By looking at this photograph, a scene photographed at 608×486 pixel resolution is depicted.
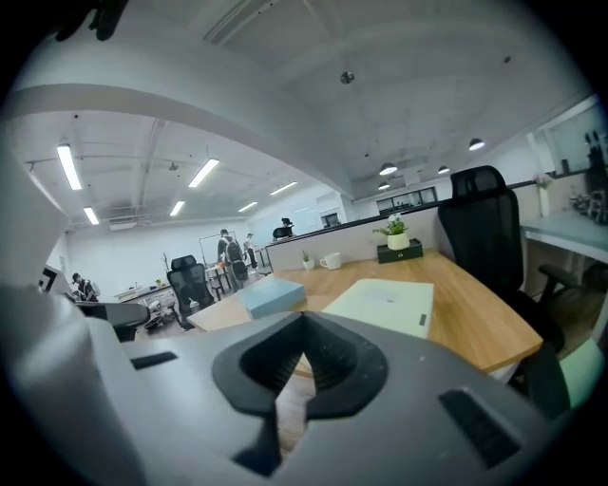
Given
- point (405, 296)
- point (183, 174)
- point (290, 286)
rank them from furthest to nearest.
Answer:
point (183, 174)
point (290, 286)
point (405, 296)

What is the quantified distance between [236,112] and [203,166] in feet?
6.100

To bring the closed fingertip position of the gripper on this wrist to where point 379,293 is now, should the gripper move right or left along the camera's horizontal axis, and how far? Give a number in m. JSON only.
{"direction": "right", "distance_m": 0.215}

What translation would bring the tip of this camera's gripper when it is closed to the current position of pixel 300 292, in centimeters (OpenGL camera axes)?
(-0.5, -17.0, -46.8)

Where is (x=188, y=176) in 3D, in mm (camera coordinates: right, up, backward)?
(-3350, 1852, -3305)

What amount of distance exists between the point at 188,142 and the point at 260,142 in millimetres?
2398

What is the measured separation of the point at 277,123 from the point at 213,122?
101.1 cm

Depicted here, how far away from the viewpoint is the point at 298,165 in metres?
2.232

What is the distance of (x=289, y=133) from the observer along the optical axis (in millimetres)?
1843

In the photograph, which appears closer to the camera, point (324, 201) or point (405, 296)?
point (405, 296)

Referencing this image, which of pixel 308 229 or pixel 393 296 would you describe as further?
pixel 308 229

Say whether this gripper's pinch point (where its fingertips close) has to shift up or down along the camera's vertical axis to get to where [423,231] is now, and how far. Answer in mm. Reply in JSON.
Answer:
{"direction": "up", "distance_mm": 103}

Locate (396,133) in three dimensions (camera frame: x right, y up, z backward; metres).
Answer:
(2.881, 3.292, -3.355)

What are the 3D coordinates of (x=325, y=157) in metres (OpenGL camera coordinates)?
(0.538, 2.036, -3.223)

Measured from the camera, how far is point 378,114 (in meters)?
2.632

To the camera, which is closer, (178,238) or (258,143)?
(258,143)

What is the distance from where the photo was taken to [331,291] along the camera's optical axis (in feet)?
1.922

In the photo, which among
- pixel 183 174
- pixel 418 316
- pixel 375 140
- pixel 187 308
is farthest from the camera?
pixel 375 140

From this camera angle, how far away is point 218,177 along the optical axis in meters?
3.924

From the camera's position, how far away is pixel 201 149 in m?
2.618

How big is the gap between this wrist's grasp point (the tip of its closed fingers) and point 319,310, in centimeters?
40.8

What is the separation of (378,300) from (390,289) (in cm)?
6.4

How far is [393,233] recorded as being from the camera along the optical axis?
0.691 m

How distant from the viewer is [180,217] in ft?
14.837

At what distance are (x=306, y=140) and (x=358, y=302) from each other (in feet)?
9.395

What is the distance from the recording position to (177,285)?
141.0 cm

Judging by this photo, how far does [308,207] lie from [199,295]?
4.698 metres
